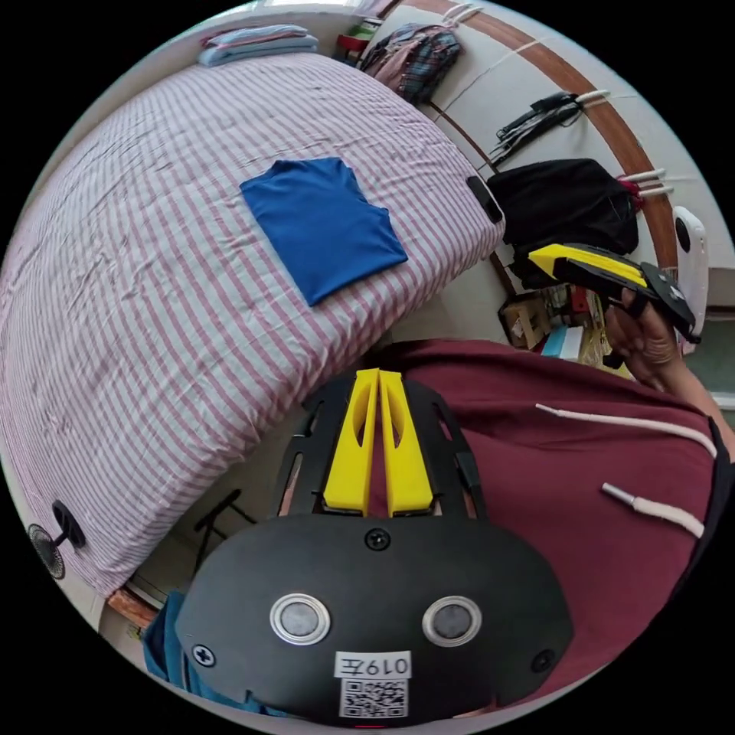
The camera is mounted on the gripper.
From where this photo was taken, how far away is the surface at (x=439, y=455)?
7.5 cm.
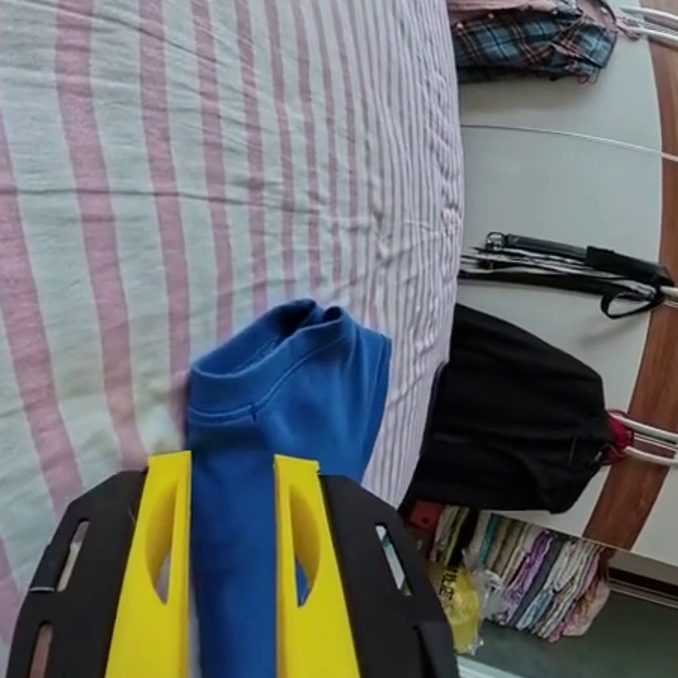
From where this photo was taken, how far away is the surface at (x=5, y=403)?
10.6 cm.
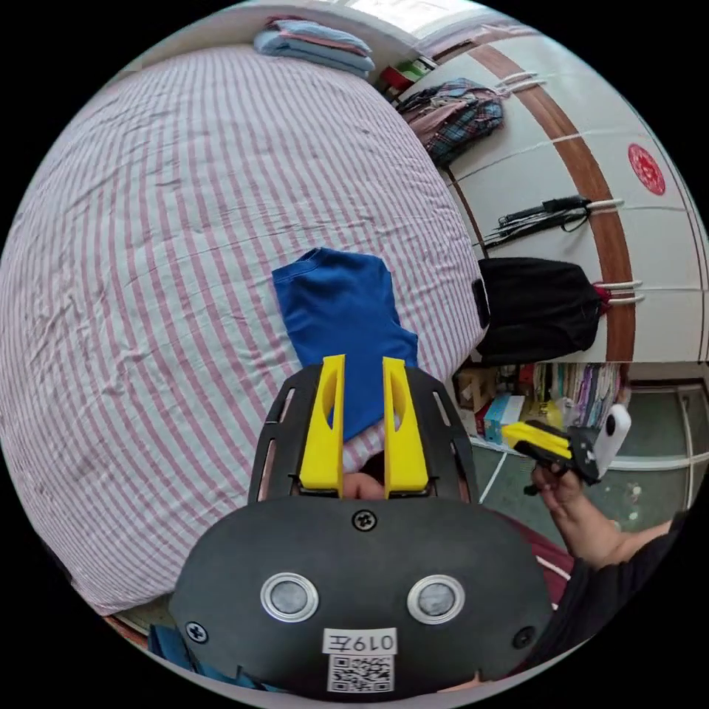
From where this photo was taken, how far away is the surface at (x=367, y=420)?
43.9 cm.
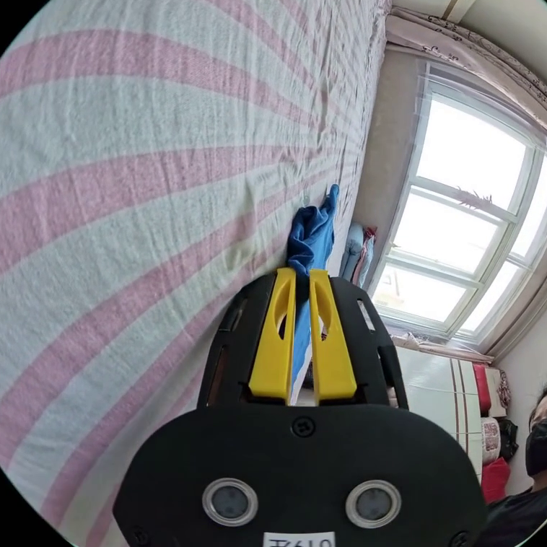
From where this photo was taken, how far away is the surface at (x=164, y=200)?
6.5 cm.
